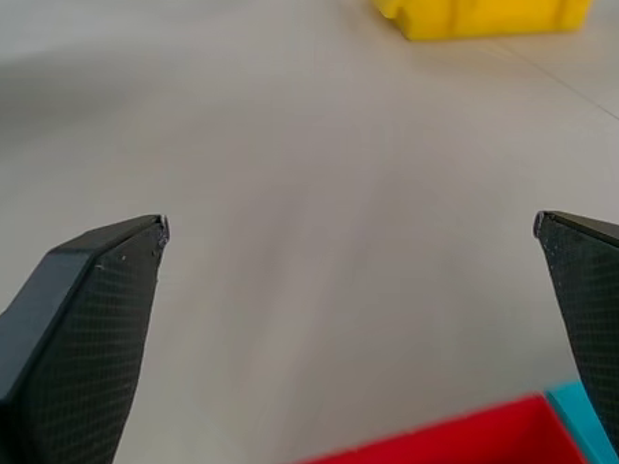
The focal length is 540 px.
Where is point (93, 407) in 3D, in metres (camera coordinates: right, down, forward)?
(-0.028, 0.022, 0.071)

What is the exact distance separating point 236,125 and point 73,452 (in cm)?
25.0

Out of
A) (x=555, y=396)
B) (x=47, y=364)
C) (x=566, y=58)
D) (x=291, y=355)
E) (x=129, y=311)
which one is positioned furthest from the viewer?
(x=566, y=58)

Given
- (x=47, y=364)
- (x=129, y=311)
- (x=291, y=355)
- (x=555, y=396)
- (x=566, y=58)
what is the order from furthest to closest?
1. (x=566, y=58)
2. (x=291, y=355)
3. (x=555, y=396)
4. (x=129, y=311)
5. (x=47, y=364)

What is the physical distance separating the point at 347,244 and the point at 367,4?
0.30m

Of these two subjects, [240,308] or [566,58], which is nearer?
[240,308]

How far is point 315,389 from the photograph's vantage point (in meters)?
0.18

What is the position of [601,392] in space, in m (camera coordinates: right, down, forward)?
(0.044, 0.024, 0.080)

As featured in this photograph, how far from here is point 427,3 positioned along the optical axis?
36.4cm

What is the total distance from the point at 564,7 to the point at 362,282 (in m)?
0.31

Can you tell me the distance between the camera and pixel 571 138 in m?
0.29

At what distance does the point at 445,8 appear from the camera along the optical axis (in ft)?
1.21

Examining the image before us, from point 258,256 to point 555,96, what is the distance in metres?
0.23

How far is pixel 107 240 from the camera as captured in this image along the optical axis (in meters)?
0.08

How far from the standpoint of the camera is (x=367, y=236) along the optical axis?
235 millimetres

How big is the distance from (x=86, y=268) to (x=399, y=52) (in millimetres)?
345

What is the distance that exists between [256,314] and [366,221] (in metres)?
0.07

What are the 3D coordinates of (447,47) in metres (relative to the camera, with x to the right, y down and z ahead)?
(0.100, -0.135, 0.384)

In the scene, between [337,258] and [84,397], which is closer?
[84,397]

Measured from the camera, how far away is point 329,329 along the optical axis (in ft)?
0.65

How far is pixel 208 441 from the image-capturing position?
0.543ft

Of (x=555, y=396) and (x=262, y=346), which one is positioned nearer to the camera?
(x=555, y=396)

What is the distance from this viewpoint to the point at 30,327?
64mm
